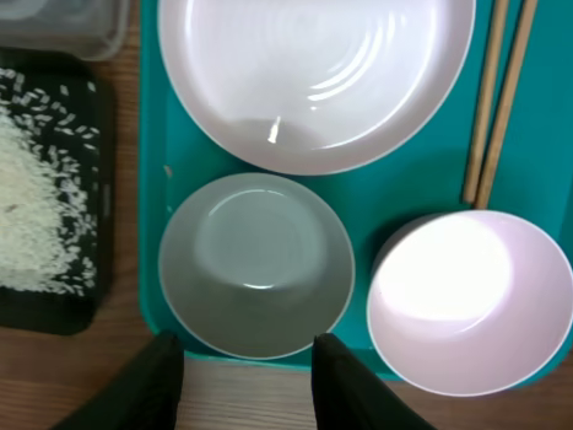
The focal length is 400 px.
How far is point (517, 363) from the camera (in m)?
0.248
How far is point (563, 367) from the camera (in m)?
0.292
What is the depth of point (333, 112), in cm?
26.3
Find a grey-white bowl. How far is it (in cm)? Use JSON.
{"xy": [257, 262], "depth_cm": 28.7}
